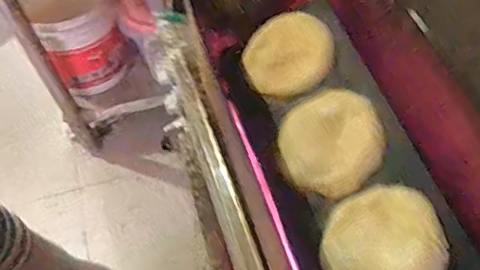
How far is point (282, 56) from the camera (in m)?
0.702
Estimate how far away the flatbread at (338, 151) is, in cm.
63.3
